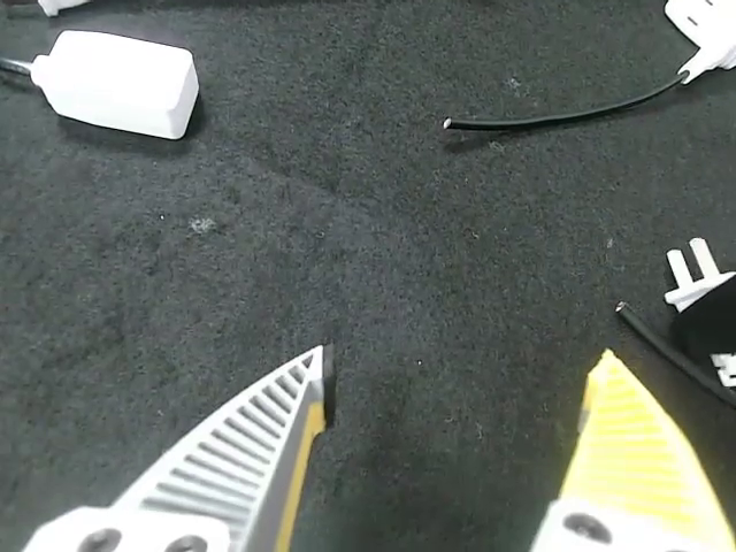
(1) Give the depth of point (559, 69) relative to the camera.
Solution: 245 millimeters.
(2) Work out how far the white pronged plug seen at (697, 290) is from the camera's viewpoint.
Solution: 193 millimeters.
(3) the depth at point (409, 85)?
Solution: 228 millimeters.
